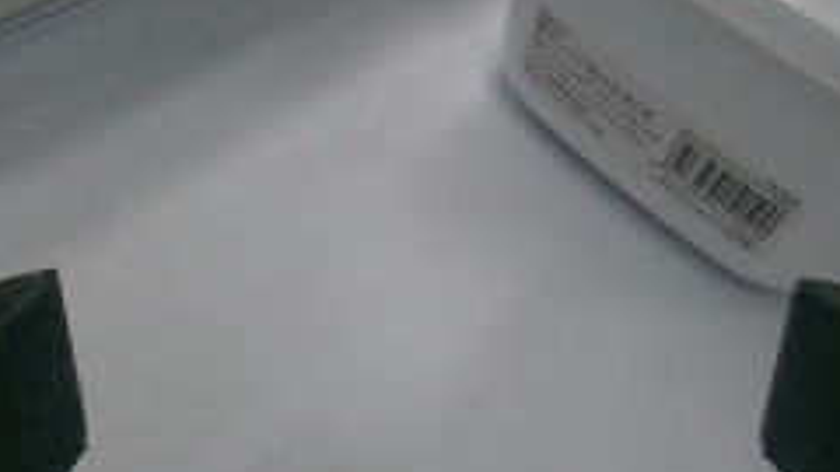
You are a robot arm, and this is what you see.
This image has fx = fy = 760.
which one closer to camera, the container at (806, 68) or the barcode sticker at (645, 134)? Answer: container
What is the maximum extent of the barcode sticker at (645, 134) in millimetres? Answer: 69
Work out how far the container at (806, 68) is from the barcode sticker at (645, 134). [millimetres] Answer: 41
